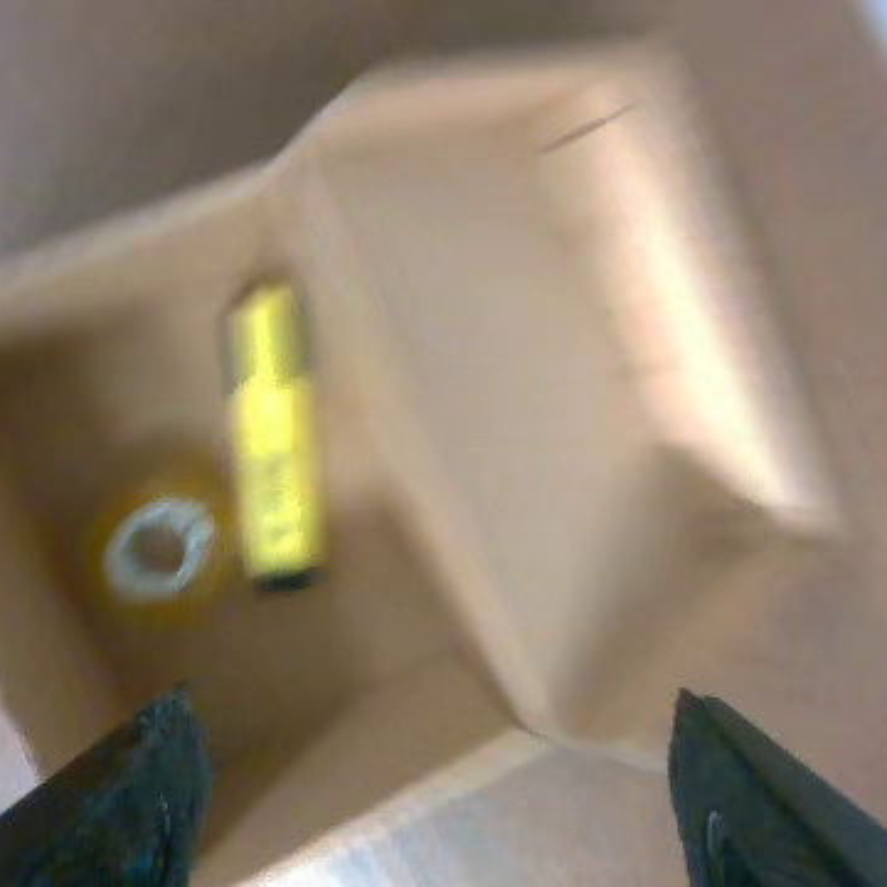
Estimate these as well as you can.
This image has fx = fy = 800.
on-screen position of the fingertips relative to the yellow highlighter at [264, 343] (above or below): Below.
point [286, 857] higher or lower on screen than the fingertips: Lower.
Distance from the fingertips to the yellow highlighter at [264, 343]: 0.253 m.
